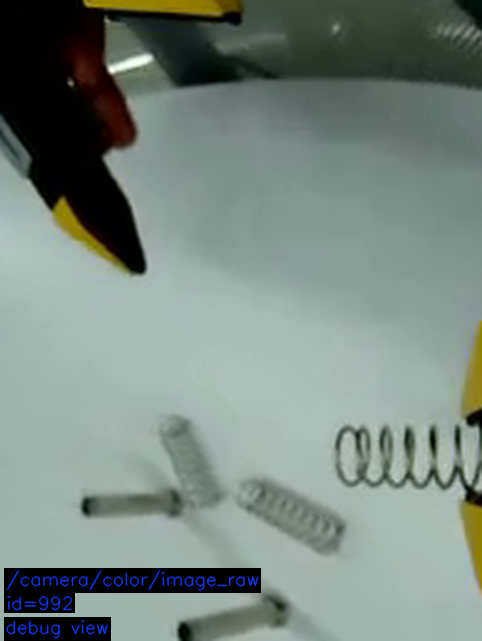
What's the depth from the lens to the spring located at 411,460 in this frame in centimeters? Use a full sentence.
The range from the camera to the spring located at 411,460 is 18.9cm.
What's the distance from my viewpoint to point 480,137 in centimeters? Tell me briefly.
The depth of point 480,137 is 20.4cm.
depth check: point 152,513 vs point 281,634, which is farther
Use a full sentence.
Of point 152,513 and point 281,634, the more remote from the camera is point 152,513.
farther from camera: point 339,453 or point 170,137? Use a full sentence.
Between point 339,453 and point 170,137, the one lying at greater depth is point 170,137.
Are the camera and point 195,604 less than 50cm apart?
Yes.
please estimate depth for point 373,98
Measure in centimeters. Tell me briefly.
Judging by eye, point 373,98 is 24.7cm from the camera.
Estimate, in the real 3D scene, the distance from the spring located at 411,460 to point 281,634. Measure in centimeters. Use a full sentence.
The real-world distance between the spring located at 411,460 and point 281,634 is approximately 10.4cm.
